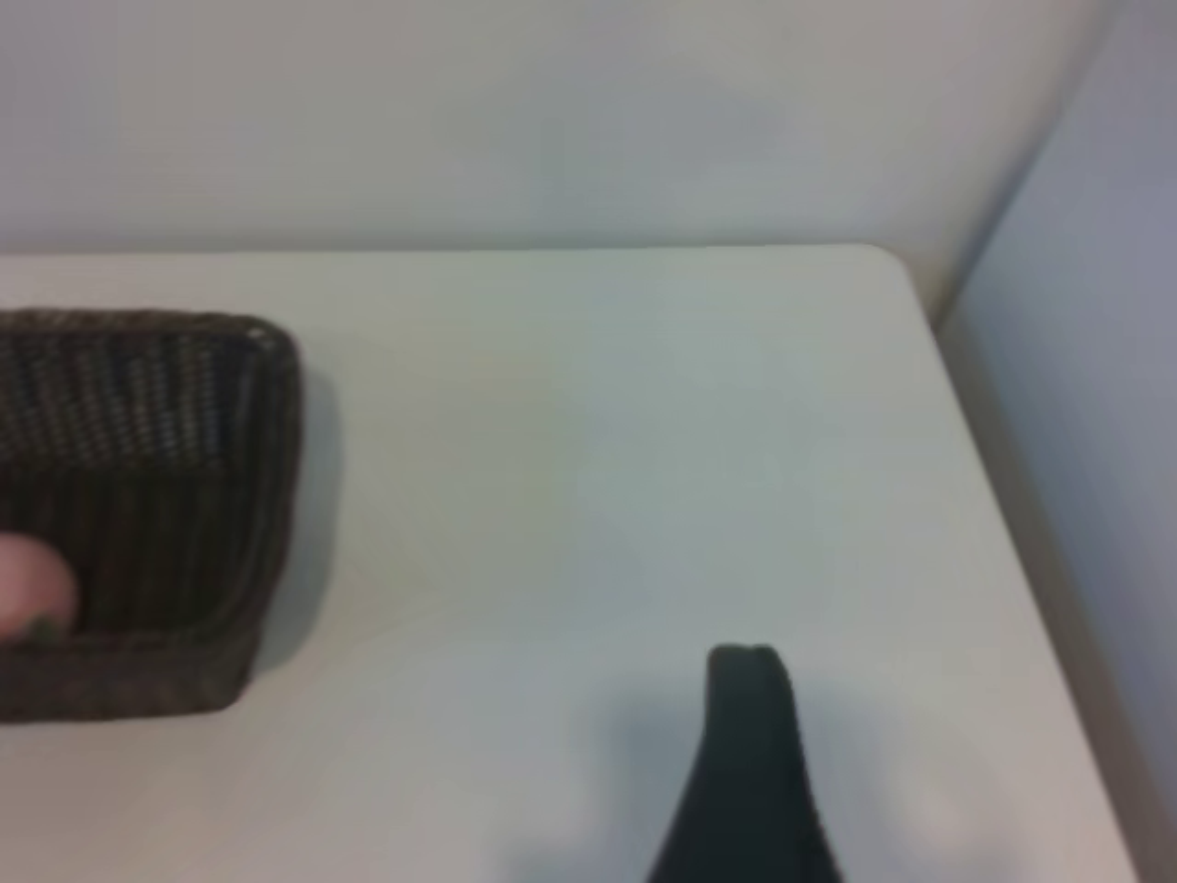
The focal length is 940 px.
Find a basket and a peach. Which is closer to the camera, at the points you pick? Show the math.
Basket: at (168, 368), depth ≈ 52.7 cm
Peach: at (34, 593), depth ≈ 47.7 cm
Depths: 47.7 < 52.7
Answer: peach
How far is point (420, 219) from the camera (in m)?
0.684
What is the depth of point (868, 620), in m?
0.541
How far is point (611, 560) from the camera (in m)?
0.555
